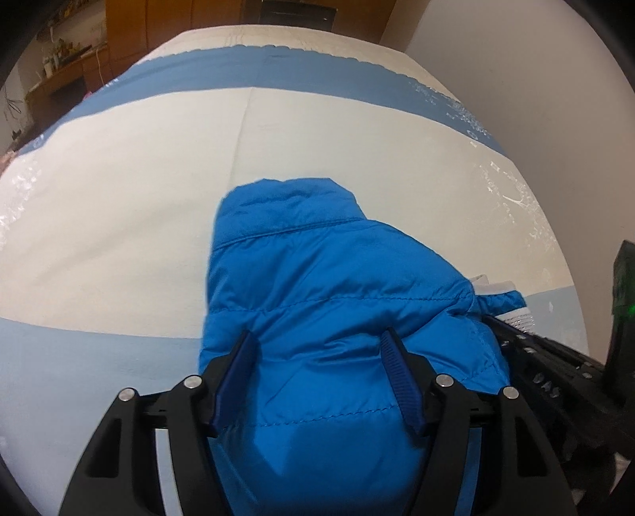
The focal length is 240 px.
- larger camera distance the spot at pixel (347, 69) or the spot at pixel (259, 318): the spot at pixel (347, 69)
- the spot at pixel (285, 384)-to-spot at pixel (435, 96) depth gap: 33.2 cm
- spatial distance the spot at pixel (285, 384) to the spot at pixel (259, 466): 4.4 cm
